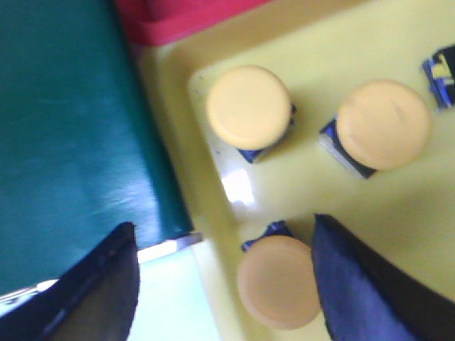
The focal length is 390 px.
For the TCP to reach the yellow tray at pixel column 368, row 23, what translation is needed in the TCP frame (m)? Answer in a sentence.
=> Measured from the fingertips in the gripper frame, the yellow tray lies 0.089 m right, 0.054 m up and 0.162 m forward.
